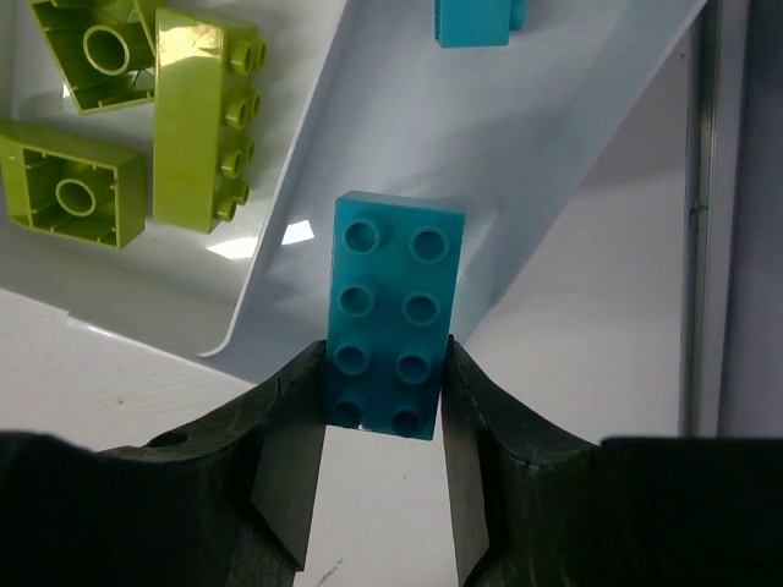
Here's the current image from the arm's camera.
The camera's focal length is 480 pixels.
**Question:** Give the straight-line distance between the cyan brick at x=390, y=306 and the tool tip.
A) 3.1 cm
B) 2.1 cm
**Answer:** A)

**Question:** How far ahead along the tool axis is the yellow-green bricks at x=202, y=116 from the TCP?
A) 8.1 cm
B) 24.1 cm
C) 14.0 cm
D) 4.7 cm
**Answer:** D)

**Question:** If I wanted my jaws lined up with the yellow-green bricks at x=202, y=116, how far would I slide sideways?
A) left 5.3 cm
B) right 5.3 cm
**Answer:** A)

